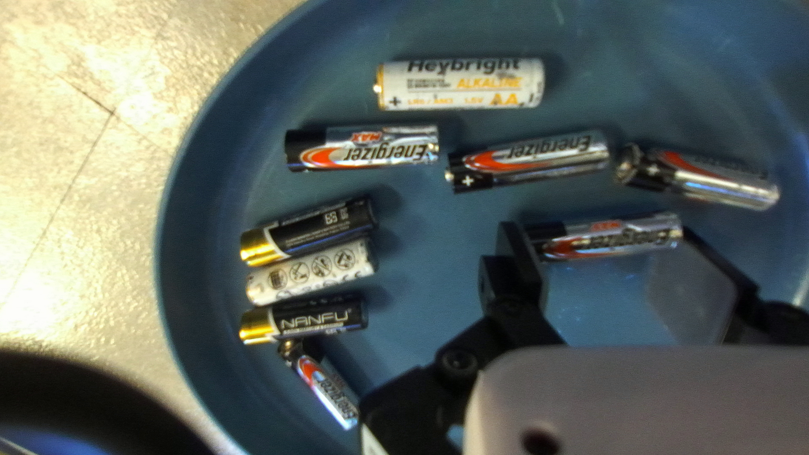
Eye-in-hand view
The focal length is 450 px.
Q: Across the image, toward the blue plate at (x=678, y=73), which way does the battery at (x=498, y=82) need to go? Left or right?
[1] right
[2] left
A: [1] right
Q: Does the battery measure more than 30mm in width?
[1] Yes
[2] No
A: [2] No
